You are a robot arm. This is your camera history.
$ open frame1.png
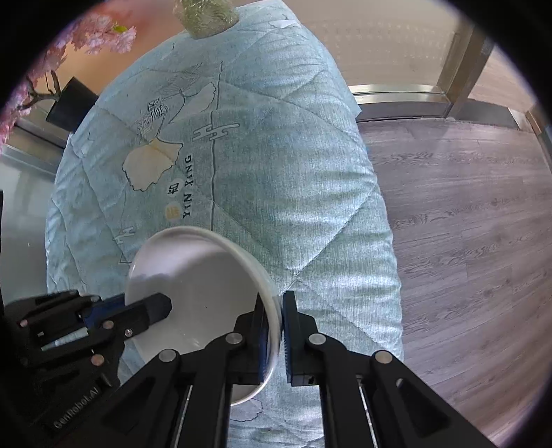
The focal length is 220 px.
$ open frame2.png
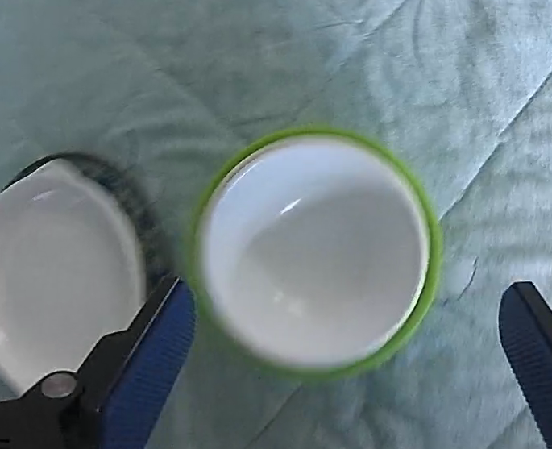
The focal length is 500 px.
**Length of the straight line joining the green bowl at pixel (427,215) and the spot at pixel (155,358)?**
Approx. 15.9 centimetres.

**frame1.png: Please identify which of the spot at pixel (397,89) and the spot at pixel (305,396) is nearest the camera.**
The spot at pixel (305,396).

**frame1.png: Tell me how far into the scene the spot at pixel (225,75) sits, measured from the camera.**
Approx. 20.4 centimetres.

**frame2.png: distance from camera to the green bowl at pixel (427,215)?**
Approx. 22.3 centimetres.

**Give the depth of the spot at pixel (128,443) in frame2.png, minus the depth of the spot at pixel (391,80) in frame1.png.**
-49.4 centimetres.

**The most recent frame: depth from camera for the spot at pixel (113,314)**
Approx. 30.6 centimetres.

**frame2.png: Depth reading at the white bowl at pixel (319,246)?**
Approx. 25.3 centimetres.

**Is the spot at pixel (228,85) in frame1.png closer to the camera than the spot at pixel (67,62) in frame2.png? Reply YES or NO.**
YES.

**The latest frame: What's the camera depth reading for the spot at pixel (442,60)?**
Approx. 28.5 centimetres.

